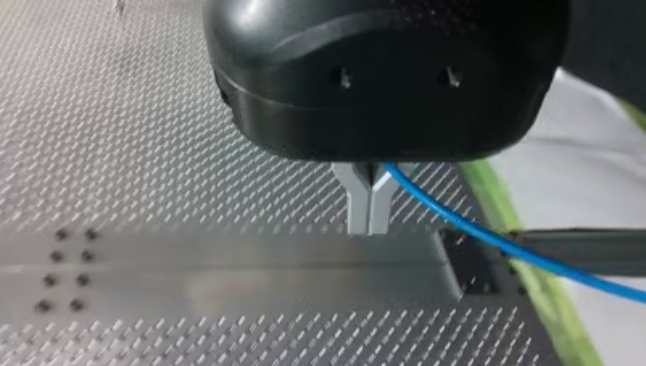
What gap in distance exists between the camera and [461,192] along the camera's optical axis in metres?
0.702

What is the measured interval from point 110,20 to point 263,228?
0.511m

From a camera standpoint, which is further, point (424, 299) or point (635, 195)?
point (635, 195)

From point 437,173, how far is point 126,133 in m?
0.441

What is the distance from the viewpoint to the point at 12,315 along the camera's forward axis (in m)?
0.470

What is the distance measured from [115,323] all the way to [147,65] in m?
0.448

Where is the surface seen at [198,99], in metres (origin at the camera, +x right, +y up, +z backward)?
(-0.187, 0.126, -0.749)

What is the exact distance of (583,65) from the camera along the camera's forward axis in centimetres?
101.5

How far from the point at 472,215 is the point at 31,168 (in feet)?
1.860

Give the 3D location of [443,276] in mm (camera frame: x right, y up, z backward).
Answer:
(147, -114, -592)

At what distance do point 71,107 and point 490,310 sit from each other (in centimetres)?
61.0

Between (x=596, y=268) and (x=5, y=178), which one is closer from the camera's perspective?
(x=5, y=178)

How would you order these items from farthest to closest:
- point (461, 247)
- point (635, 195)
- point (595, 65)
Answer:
point (595, 65), point (635, 195), point (461, 247)

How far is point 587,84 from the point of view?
1.010m

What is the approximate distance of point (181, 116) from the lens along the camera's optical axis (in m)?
0.713

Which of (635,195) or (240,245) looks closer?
(240,245)

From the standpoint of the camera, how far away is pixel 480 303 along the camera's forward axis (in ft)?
1.875

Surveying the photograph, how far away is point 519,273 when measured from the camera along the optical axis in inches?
24.14

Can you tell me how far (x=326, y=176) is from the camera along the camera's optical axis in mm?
677

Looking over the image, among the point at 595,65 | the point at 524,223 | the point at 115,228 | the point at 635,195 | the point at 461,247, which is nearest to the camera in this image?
the point at 115,228

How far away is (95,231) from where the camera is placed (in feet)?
1.811

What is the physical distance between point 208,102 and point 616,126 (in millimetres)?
739

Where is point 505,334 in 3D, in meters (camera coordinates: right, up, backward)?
(0.206, -0.172, -0.548)
